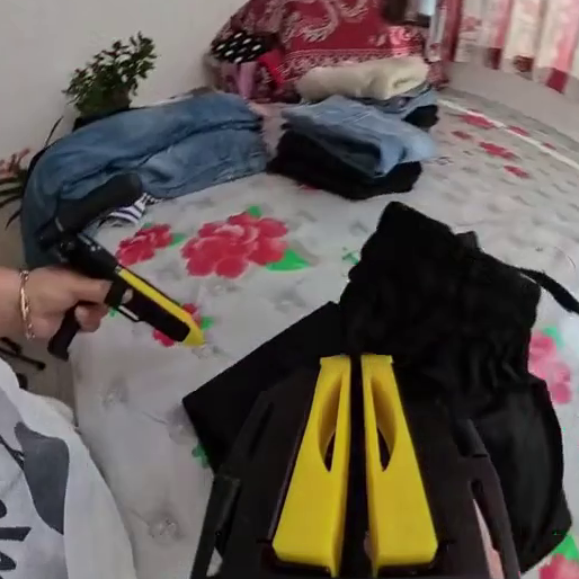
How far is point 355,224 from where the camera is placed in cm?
60.8

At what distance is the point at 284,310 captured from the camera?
46.1 cm

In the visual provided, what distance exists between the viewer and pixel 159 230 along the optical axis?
2.202 ft

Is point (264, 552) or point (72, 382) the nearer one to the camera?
point (264, 552)

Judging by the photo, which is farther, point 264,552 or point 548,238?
point 548,238

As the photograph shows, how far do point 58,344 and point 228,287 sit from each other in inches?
10.87

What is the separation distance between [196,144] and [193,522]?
0.822 meters

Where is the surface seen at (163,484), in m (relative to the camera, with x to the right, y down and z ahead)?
(-0.149, 0.204, 0.296)

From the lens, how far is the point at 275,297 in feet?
1.576

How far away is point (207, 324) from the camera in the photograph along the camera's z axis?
1.503ft

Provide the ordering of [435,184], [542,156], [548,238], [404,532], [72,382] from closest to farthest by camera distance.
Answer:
[404,532], [72,382], [548,238], [435,184], [542,156]

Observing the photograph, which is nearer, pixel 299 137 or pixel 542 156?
pixel 299 137

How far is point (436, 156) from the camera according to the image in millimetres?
882

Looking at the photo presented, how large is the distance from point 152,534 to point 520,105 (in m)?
2.121

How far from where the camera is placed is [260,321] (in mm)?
449

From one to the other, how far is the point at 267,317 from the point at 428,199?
476 mm

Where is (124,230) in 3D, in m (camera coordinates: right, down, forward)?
(-0.378, -0.149, 0.698)

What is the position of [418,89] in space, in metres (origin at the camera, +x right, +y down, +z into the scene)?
(0.351, -0.627, 0.837)

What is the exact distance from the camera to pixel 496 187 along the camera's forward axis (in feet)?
2.424

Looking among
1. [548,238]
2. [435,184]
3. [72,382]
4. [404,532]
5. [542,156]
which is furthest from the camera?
[542,156]

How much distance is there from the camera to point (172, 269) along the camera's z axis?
56.3cm

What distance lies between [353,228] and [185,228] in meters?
0.340

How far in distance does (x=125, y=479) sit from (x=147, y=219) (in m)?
0.578
